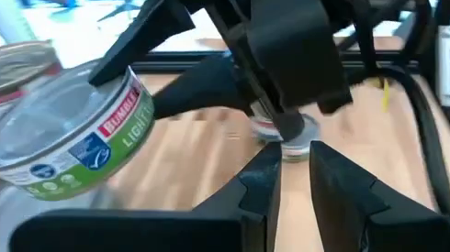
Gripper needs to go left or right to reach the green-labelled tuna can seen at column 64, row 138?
left
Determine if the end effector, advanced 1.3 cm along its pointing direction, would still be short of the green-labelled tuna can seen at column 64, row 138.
Yes.
